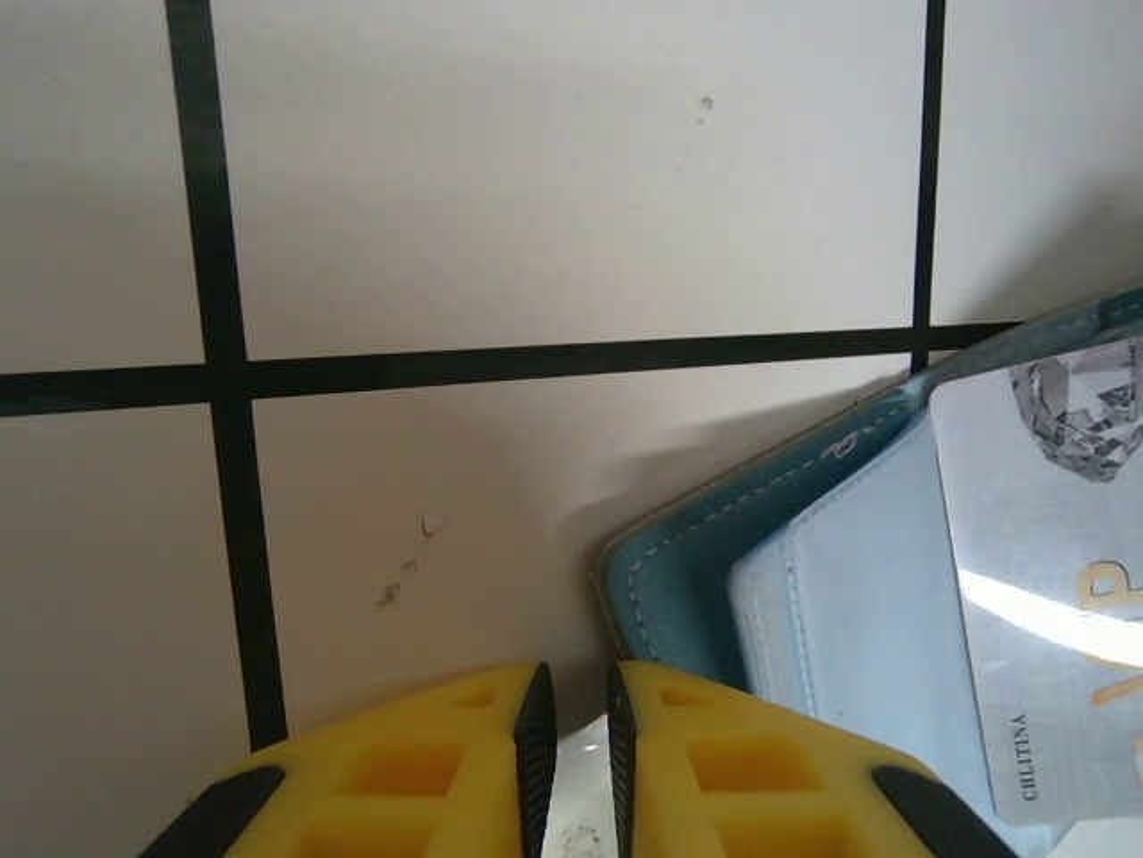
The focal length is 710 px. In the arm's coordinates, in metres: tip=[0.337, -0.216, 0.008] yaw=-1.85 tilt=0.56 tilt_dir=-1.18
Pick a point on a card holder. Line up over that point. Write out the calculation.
Card holder: at (847, 599)
Where the gripper would land: (576, 688)
Gap right in the image ≈ 0.039 m
Gap up in the image ≈ 0.009 m
Image right, in the arm's axes = (cos(yaw), sin(yaw)) = (cos(-1.85), sin(-1.85)) = (-0.276, -0.961)
Image up, in the arm's axes = (-sin(yaw), cos(yaw)) = (0.961, -0.276)
Move = gap right × image right + gap up × image up = 0.039 × (-0.276, -0.961) + 0.009 × (0.961, -0.276) = (-0.002, -0.040) m
Target = tip + move = (0.337, -0.216) + (-0.002, -0.040) = (0.335, -0.256) m
Length of the move = √((-0.002)² + (-0.040)²) = 0.040 m
Lined up to begin with (within 0.02 m)? 0.040 ≥ 0.02, so no
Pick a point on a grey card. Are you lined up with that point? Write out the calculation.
Grey card: at (1038, 438)
Where the gripper would land: (576, 688)
Gap right in the image ≈ 0.074 m
Gap up in the image ≈ 0.031 m
Image right, in the arm's axes = (cos(yaw), sin(yaw)) = (cos(-1.85), sin(-1.85)) = (-0.276, -0.961)
Image up, in the arm's axes = (-sin(yaw), cos(yaw)) = (0.961, -0.276)
Move = gap right × image right + gap up × image up = 0.074 × (-0.276, -0.961) + 0.031 × (0.961, -0.276) = (0.009, -0.080) m
Target = tip + move = (0.337, -0.216) + (0.009, -0.080) = (0.346, -0.296) m
Length of the move = √(0.009² + (-0.080)²) = 0.081 m
Lined up (within 0.02 m)? 0.081 ≥ 0.02, so no
